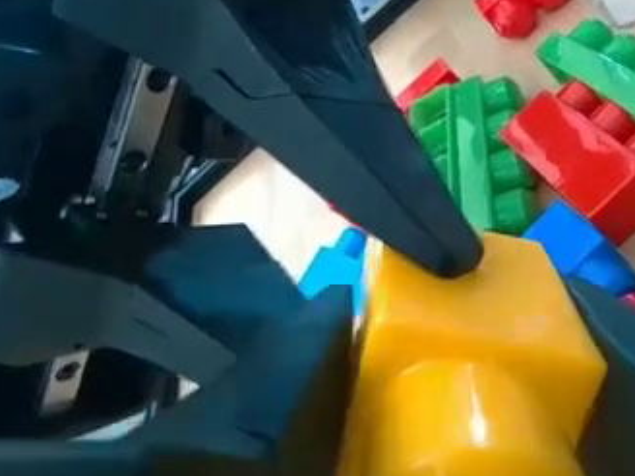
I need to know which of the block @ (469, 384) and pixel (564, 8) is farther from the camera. Pixel (564, 8).
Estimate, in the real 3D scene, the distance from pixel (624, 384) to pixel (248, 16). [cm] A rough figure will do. 9 cm.
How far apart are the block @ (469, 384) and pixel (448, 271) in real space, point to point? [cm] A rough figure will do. 2 cm.
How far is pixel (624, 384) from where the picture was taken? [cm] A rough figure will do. 7 cm.
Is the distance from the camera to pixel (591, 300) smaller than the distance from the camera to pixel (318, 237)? Yes.
